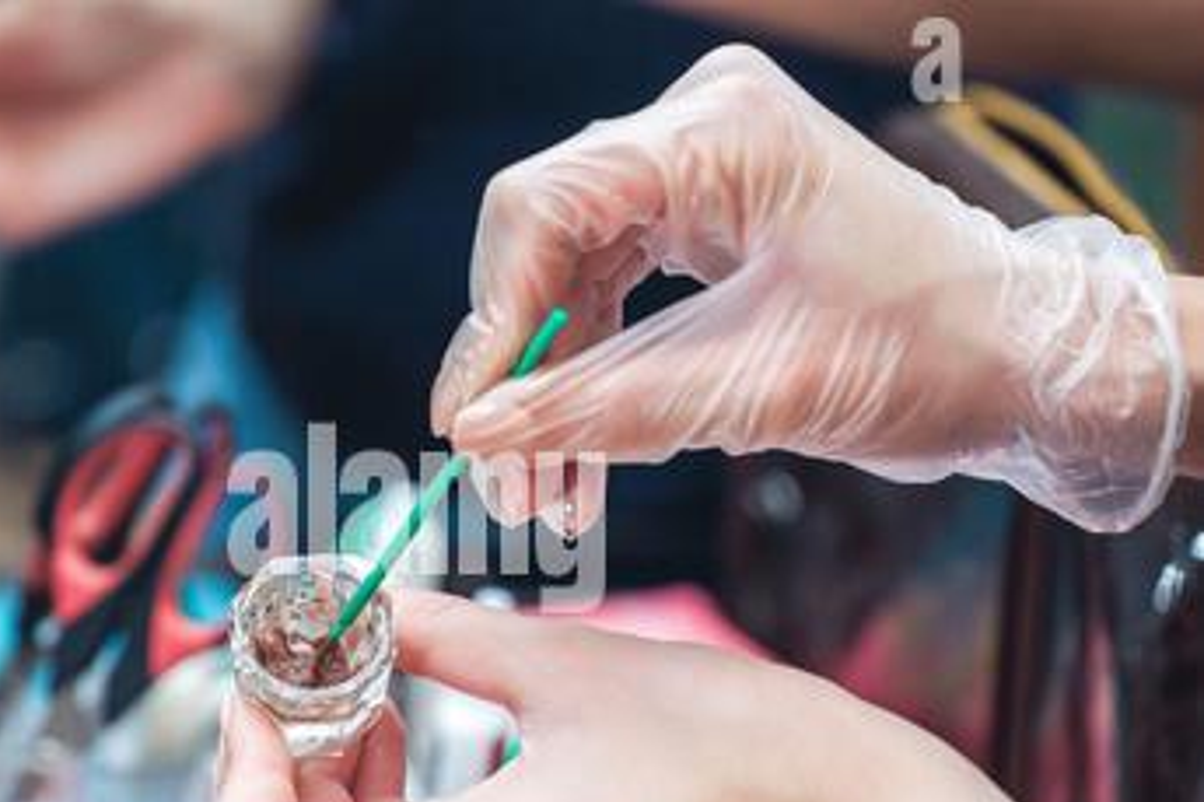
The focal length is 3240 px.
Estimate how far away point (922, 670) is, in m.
0.99
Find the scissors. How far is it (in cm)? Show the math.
Pixel: (120, 558)
Edges: (68, 744), (162, 401)
Size in the image = √((162 - 68)² + (744 - 401)²) = 356 px
True size ≈ 9.6 cm
Depth = focal length × true size / size in the image = 3240 × 9.6 / 356 = 87.4 cm
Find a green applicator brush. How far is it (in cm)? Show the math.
Pixel: (439, 488)
Edges: (327, 646), (561, 309)
Size in the image = √((561 - 327)² + (646 - 309)²) = 410 px
True size ≈ 9.1 cm
Depth = focal length × true size / size in the image = 3240 × 9.1 / 410 = 71.9 cm
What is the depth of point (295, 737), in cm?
72.2
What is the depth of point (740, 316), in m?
0.73
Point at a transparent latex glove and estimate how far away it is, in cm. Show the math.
Pixel: (806, 313)
Edges: (477, 264), (1177, 369)
Size in the image = √((1177 - 477)² + (369 - 264)²) = 708 px
True size ≈ 15.9 cm
Depth = focal length × true size / size in the image = 3240 × 15.9 / 708 = 72.8 cm
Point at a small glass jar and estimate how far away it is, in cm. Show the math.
Pixel: (302, 628)
Edges: (288, 558), (337, 751)
Size in the image = √((337 - 288)² + (751 - 558)²) = 199 px
True size ≈ 4.5 cm
Depth = focal length × true size / size in the image = 3240 × 4.5 / 199 = 73.3 cm
